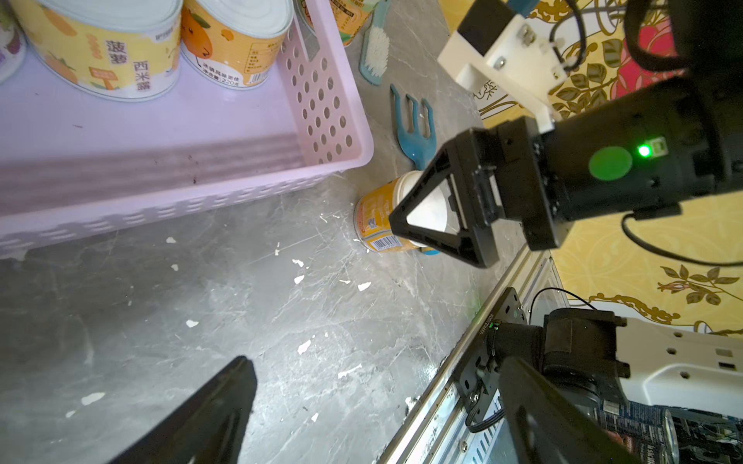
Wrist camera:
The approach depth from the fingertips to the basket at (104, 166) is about ten centimetres.
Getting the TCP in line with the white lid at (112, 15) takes thirteen centimetres to the left and twelve centimetres up.
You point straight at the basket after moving seventeen centimetres to the left and four centimetres up.
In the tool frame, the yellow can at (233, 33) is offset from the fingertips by ten centimetres to the left, twelve centimetres up and fifteen centimetres forward.
